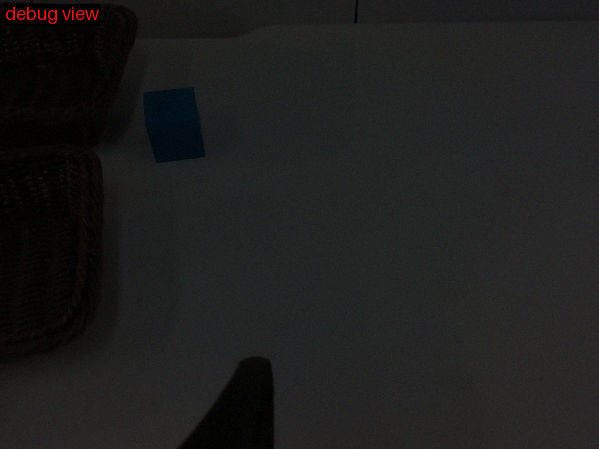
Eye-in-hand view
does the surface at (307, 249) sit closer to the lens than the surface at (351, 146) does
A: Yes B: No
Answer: A
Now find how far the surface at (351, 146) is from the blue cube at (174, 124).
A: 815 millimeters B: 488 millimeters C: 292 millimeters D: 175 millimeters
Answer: D
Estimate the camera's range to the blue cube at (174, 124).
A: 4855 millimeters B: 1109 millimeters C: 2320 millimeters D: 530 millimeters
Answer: D
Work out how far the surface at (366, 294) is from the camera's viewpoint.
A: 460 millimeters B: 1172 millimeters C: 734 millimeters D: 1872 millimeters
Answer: A
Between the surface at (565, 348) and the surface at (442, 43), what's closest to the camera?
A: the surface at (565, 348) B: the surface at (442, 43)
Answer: A
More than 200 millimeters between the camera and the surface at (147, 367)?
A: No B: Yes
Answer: B
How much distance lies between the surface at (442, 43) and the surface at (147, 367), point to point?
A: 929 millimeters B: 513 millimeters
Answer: B
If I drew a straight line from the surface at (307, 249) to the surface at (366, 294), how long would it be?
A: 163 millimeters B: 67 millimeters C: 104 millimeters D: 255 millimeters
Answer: B
